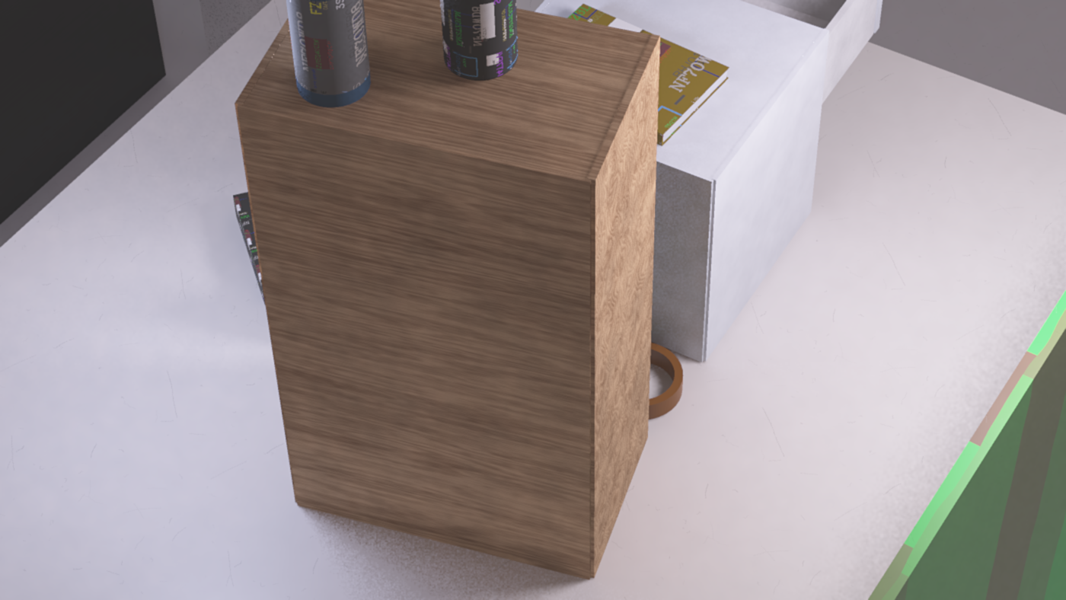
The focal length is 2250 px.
[INFO] depth order point [964, 88] vs point [918, 420] - farther: Point [964, 88]
[INFO] camera-nearest of point [711, 597] and point [277, 11]: Point [711, 597]
[INFO] spatial distance point [277, 11] to point [711, 597]: 1.08 metres
[INFO] point [932, 248] distance to camera: 2.63 metres
[INFO] distance between point [932, 248] and point [918, 420]: 0.27 metres
[INFO] camera-to-point [593, 486] distance: 2.20 metres
[INFO] point [569, 57] z distance from camera: 2.01 metres
